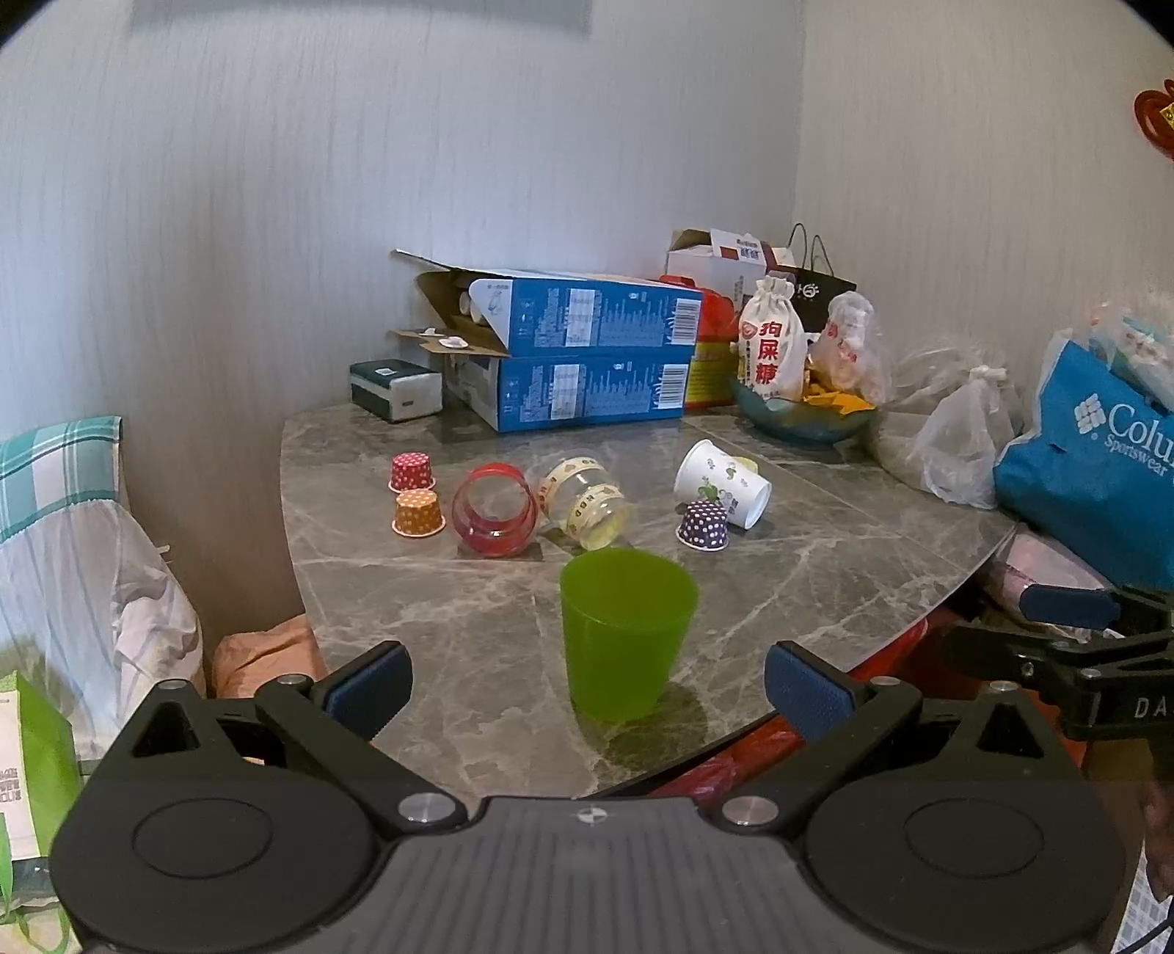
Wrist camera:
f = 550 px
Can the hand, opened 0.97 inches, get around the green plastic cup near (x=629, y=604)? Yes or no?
No

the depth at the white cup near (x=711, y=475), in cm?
50.4 centimetres

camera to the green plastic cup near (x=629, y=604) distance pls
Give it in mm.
303 millimetres

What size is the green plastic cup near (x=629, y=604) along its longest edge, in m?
0.098 metres

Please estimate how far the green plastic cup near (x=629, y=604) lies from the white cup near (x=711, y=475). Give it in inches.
9.4 inches

